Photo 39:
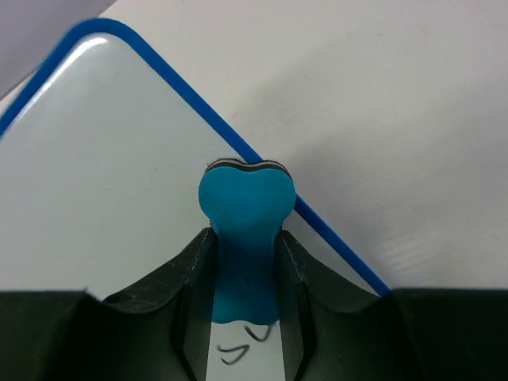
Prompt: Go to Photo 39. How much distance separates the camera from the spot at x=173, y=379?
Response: About 70 millimetres

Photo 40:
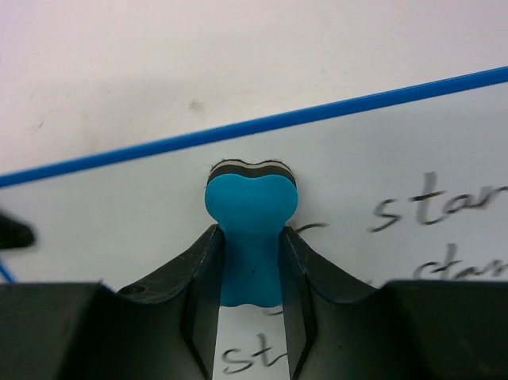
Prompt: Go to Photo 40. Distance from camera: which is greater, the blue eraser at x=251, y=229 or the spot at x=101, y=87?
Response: The spot at x=101, y=87

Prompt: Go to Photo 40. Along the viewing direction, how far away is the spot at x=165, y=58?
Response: About 369 millimetres

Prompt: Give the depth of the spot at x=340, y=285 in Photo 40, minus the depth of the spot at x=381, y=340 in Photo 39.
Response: 38 millimetres

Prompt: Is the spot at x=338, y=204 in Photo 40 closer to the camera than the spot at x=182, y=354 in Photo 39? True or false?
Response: False

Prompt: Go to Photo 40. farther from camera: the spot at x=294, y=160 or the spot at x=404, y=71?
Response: The spot at x=404, y=71

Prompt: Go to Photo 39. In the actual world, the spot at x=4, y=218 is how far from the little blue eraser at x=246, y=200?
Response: About 124 millimetres

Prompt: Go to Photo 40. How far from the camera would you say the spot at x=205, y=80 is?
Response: About 349 millimetres

